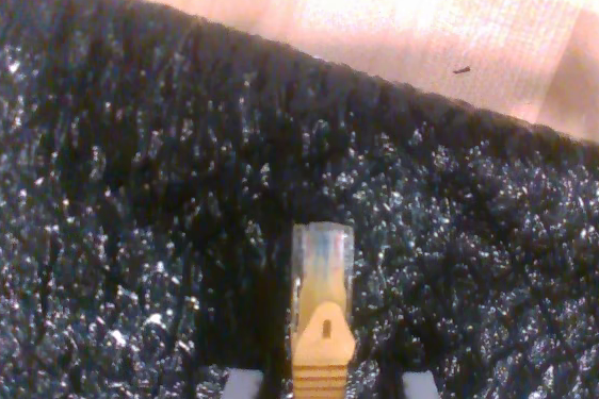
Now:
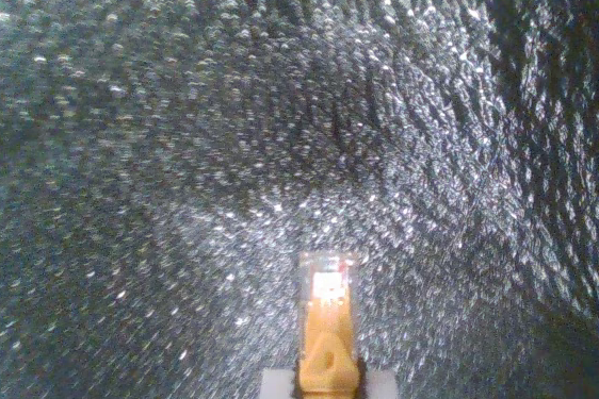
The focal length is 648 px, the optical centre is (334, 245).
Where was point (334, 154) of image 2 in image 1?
out of view
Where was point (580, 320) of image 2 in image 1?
out of view
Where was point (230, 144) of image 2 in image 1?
out of view
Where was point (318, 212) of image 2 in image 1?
out of view
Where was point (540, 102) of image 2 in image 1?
out of view
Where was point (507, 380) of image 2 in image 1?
out of view
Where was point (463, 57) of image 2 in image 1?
out of view
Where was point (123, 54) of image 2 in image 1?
out of view
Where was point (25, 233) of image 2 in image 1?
out of view
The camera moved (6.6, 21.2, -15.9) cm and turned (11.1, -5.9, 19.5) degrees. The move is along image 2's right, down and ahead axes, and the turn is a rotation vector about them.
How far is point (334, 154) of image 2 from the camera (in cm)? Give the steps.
In image 1: out of view, so can't triangulate
Depth ≈ 32.5 cm
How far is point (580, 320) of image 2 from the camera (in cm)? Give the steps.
In image 1: out of view, so can't triangulate
Depth ≈ 36.2 cm
